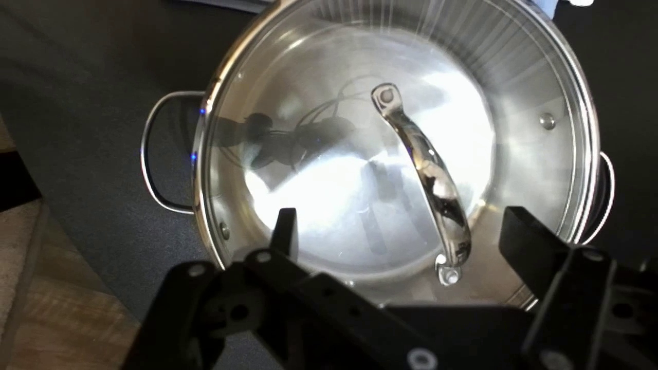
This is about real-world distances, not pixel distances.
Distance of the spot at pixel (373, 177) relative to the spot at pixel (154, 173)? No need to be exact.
192 mm
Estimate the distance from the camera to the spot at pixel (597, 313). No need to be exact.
85 mm
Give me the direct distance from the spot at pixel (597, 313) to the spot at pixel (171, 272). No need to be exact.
108 mm
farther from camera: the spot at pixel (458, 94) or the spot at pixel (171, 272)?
The spot at pixel (458, 94)
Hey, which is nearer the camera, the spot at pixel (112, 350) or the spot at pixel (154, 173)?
The spot at pixel (154, 173)
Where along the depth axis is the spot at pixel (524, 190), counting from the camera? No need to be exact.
311 mm
